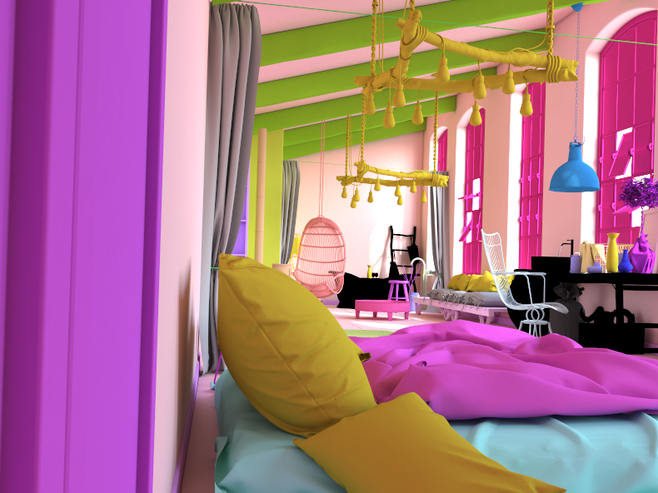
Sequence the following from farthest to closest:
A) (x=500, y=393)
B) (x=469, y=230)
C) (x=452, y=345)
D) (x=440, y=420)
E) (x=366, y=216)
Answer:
1. (x=366, y=216)
2. (x=469, y=230)
3. (x=452, y=345)
4. (x=500, y=393)
5. (x=440, y=420)

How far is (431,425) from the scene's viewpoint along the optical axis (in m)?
2.16

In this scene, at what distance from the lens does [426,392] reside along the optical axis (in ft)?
8.45

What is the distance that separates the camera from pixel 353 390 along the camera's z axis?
2423 millimetres

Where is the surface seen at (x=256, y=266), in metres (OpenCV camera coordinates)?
(-0.27, 0.07, 2.79)

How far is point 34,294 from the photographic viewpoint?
0.46 metres

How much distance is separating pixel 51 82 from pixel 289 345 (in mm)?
1927

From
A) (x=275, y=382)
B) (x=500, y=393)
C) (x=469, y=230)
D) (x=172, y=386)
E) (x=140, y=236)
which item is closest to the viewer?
(x=140, y=236)

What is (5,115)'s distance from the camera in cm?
44

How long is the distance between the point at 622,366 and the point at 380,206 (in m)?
13.1

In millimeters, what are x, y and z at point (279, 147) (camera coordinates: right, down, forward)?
(-826, -1646, 12380)

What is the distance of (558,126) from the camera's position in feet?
31.8

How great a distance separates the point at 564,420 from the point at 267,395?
1.16 meters

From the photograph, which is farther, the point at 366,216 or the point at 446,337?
the point at 366,216

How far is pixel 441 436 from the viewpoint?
211cm

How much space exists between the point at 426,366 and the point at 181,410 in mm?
901

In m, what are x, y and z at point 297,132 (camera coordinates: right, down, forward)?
(-0.57, -2.07, 13.50)

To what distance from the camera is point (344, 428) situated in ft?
7.28

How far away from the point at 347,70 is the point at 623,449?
7.71 meters

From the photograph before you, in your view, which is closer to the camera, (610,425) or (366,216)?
(610,425)

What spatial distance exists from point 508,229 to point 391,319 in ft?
7.41

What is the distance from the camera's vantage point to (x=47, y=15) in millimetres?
462

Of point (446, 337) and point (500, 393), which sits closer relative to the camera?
point (500, 393)
